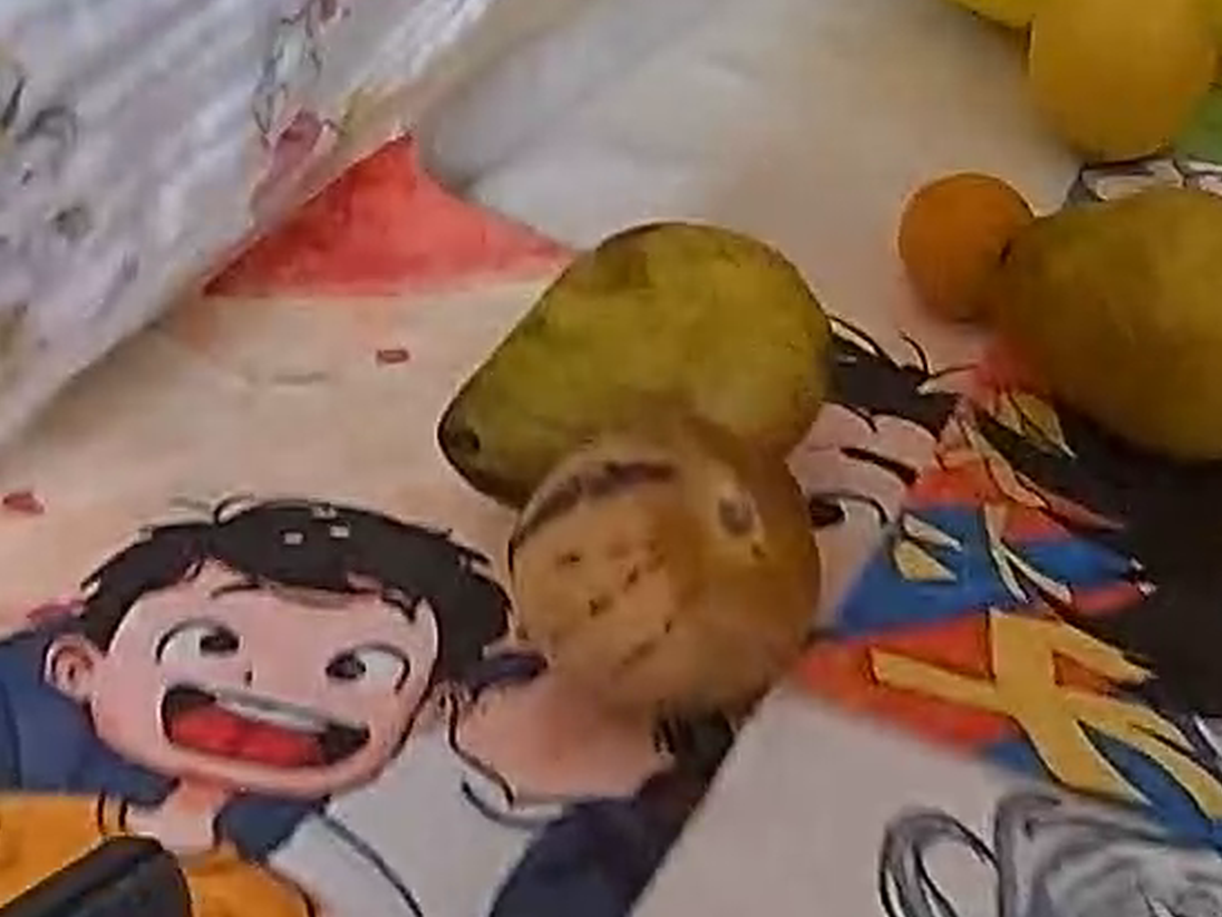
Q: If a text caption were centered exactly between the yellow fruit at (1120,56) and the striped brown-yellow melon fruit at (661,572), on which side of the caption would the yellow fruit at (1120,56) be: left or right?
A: Right
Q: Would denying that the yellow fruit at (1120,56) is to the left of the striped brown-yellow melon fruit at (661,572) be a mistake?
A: No
